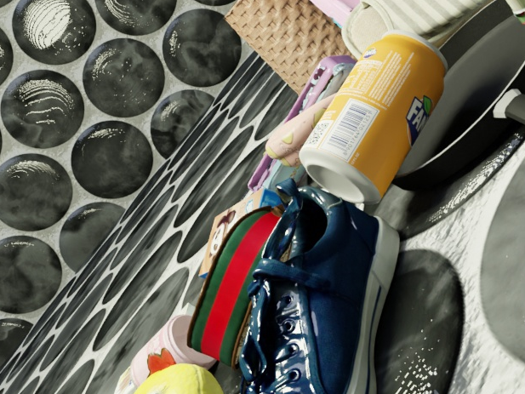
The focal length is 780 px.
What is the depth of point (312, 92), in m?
0.961
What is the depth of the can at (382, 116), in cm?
67.3
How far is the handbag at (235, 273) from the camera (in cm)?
75.8
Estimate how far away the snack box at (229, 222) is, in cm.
98.6
